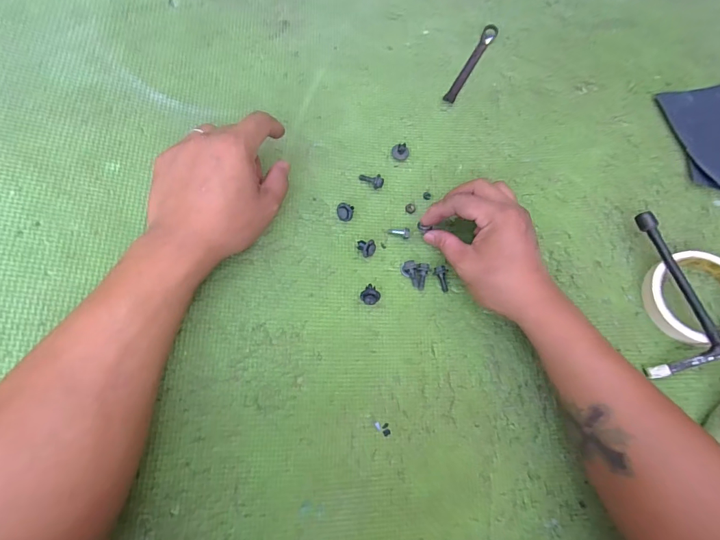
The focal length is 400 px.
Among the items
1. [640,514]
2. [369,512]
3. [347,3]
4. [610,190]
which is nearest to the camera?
[640,514]

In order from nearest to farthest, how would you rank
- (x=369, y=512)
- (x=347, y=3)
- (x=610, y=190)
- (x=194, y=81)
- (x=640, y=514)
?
(x=640, y=514) → (x=369, y=512) → (x=194, y=81) → (x=610, y=190) → (x=347, y=3)

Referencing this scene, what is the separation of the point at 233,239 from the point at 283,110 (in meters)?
0.19

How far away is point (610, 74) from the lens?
0.51 m

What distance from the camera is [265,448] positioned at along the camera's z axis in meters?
0.33

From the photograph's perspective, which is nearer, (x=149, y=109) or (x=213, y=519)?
(x=213, y=519)

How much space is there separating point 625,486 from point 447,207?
0.26 m

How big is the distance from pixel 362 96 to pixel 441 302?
25.9 centimetres

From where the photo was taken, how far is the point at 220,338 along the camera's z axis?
1.124 feet

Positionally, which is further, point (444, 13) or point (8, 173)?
point (444, 13)

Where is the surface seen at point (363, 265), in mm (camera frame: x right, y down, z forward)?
(3, -4, 406)

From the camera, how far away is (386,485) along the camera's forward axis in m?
0.35

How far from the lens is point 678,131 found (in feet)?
1.55

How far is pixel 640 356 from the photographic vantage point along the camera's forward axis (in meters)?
0.39

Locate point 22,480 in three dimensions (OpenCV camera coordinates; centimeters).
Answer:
(-17.5, 10.9, 20.8)

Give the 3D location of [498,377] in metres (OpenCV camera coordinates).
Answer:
(0.134, 0.103, 0.388)

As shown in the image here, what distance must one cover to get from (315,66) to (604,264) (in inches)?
15.32

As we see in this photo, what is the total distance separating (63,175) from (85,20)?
16.2 centimetres

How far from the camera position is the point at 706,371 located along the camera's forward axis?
15.13 inches

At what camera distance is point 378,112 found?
0.47 m

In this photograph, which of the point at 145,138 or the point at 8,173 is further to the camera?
the point at 145,138

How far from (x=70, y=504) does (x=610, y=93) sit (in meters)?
0.65

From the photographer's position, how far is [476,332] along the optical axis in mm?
400
